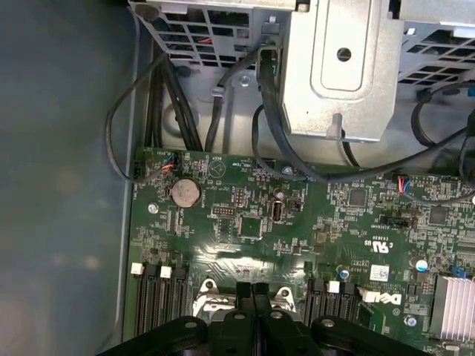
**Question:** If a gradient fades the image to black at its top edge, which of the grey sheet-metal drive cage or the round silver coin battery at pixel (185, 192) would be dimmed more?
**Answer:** the grey sheet-metal drive cage

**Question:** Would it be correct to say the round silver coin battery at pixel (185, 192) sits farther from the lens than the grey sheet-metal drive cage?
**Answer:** yes

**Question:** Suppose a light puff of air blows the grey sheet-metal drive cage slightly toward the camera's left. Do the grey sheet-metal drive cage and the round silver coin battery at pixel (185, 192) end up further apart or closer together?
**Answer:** closer together

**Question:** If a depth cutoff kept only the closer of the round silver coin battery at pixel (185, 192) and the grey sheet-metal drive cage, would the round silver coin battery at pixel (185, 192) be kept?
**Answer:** no

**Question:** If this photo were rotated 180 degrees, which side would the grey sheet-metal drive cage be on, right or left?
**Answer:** left

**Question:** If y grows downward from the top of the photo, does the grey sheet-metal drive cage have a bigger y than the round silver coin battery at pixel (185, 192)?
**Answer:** no

